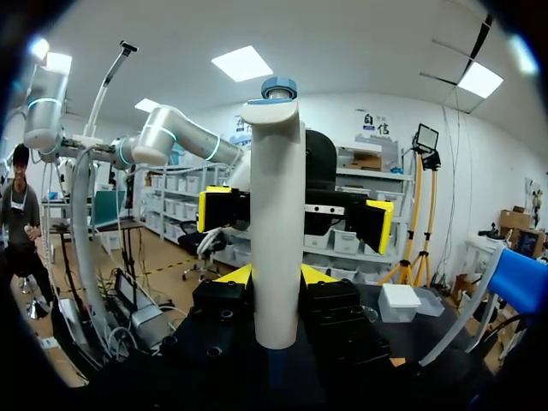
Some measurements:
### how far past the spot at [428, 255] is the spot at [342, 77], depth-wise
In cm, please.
49

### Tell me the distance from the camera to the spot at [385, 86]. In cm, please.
174

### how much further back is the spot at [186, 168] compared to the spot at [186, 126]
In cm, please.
212

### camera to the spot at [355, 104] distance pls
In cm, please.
210

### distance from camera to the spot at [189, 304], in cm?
131

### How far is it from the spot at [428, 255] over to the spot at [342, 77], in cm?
235

